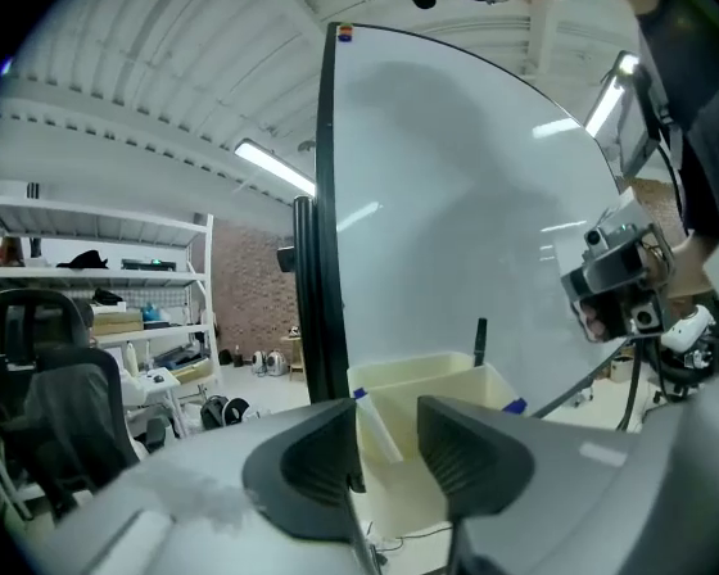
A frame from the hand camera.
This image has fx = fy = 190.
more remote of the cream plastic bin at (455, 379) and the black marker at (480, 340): The black marker.
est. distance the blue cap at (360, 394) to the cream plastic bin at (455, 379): 94 millimetres.
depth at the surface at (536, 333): 203 millimetres.
